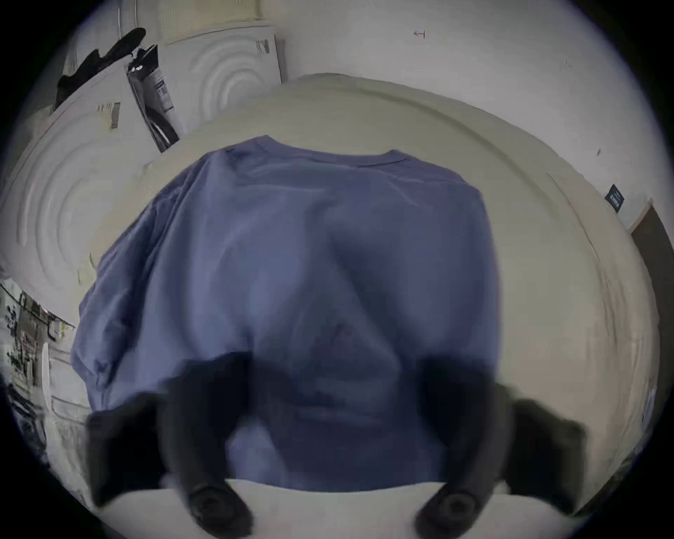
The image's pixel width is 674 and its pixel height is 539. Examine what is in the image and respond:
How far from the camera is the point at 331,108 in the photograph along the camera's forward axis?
272 mm

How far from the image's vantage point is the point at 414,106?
289 mm

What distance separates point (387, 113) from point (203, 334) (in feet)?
1.275

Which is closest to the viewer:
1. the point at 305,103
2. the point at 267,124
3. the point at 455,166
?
the point at 455,166

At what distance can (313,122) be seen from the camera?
9.32 inches

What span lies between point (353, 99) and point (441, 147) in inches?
9.47

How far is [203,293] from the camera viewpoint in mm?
158

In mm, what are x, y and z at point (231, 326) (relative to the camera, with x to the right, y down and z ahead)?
(-87, 46, 144)

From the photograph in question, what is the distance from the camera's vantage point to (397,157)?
0.206 meters

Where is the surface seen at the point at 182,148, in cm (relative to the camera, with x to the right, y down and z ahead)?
(-31.0, -24.4, 26.8)

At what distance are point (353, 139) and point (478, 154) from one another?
6.80 inches

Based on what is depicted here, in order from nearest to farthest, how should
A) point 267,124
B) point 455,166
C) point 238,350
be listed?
point 238,350 → point 455,166 → point 267,124

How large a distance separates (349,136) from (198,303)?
24.5 cm

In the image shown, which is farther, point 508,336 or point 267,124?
point 267,124

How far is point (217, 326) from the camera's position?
146mm

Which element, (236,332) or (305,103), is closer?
(236,332)

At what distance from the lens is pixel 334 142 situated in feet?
0.652

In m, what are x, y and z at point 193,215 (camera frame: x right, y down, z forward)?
(-0.169, -0.064, 0.189)

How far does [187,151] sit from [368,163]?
0.330 metres

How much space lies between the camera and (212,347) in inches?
5.52

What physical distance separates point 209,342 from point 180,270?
85 millimetres

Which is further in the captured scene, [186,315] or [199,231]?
[199,231]

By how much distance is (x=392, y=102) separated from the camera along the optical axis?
0.977ft
